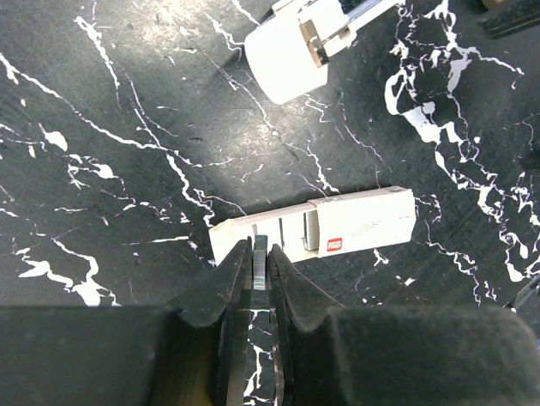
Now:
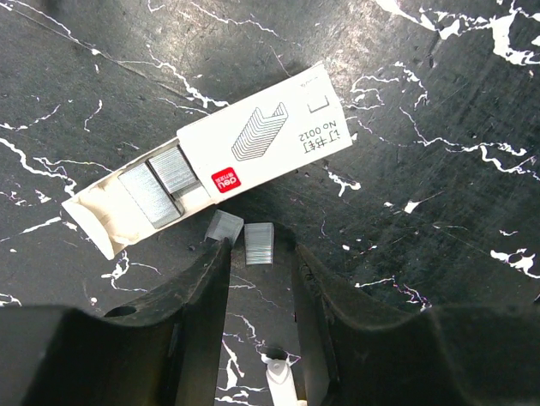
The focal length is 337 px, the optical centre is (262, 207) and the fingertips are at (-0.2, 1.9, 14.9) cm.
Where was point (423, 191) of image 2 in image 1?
[418, 273]
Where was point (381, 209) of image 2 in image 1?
[393, 279]
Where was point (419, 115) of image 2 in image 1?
[433, 227]
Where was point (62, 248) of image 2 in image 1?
[176, 261]
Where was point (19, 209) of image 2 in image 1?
[160, 223]
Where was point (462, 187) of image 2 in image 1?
[438, 276]
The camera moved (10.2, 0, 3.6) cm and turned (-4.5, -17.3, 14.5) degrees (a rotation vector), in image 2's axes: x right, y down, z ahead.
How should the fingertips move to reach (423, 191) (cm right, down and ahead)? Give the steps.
Match in image 1: (418, 273)
Lens distortion: small
With the camera's turn undone = (418, 273) rotated by (4.5, 17.3, -14.5) degrees = (576, 193)
Disparity in x = 576 − 423 = 153 px
Pixels from centre = 576 − 262 = 314 px
Depth = (focal length × move right − pixels from centre × move ahead) ÷ disparity = (337 × 10.2 − 314 × 3.6) ÷ 153 = (3437.4 − 1130.4) ÷ 153 = 2307 ÷ 153 = 15.1 cm
Right of the camera = (x − centre x) × depth ÷ focal length = (423 − 262) × 15.1 ÷ 337 = 7.2 cm
Down from the camera = (y − centre y) × depth ÷ focal length = (191 − 207) × 15.1 ÷ 337 = -0.7 cm
Offset = (right, down, depth) − fingertips = (7.2, -0.7, 15.1) − (-0.2, 1.9, 14.9) = (7.4, -2.6, 0.2) cm
Between the fingers? no
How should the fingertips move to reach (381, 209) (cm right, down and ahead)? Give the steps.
Match in image 1: (393, 279)
Lens distortion: small
With the camera's turn undone = (393, 279) rotated by (4.5, 17.3, -14.5) degrees = (541, 207)
Disparity in x = 541 − 381 = 160 px
Pixels from centre = 541 − 262 = 279 px
Depth = (focal length × move right − pixels from centre × move ahead) ÷ disparity = (337 × 10.2 − 279 × 3.6) ÷ 160 = (3437.4 − 1004.4) ÷ 160 = 2433 ÷ 160 = 15.2 cm
Right of the camera = (x − centre x) × depth ÷ focal length = (381 − 262) × 15.2 ÷ 337 = 5.4 cm
Down from the camera = (y − centre y) × depth ÷ focal length = (209 − 207) × 15.2 ÷ 337 = 0.1 cm
Offset = (right, down, depth) − fingertips = (5.4, 0.1, 15.2) − (-0.2, 1.9, 14.9) = (5.6, -1.8, 0.3) cm
Between the fingers? no
